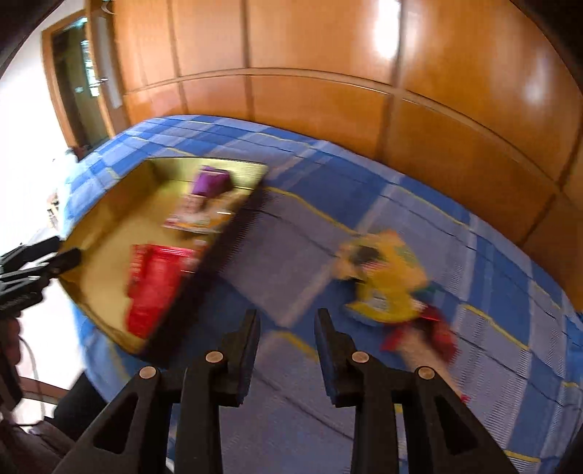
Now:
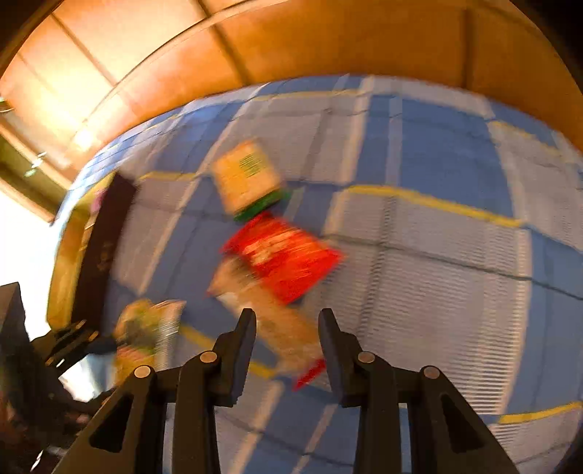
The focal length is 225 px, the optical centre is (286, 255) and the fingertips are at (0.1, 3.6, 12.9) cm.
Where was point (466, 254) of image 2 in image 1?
[504, 359]
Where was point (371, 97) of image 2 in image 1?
[477, 236]
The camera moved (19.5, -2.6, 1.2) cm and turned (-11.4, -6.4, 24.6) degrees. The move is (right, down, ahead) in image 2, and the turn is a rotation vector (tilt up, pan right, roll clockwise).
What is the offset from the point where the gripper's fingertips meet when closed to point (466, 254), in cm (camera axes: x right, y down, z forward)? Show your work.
Match in image 1: (504, 359)
Lens distortion: too large to triangulate
Depth ≈ 12.4 cm
Right of the camera ≈ 13.0 cm
Down from the camera ≈ 0.0 cm
Offset = (right, down, depth) - fingertips = (13.0, 0.0, 12.4) - (0.1, 3.6, 12.9) = (12.9, -3.6, -0.5) cm
Would closing now pinch that exact spot? no
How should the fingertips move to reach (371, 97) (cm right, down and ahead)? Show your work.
Match in image 1: (477, 236)
Lens distortion: too large to triangulate
Depth ≈ 20.6 cm
Right of the camera ≈ 10.2 cm
Down from the camera ≈ -18.9 cm
Offset = (right, down, depth) - fingertips = (10.2, -18.9, 20.6) - (0.1, 3.6, 12.9) = (10.1, -22.5, 7.7) cm
Would closing now pinch that exact spot? no
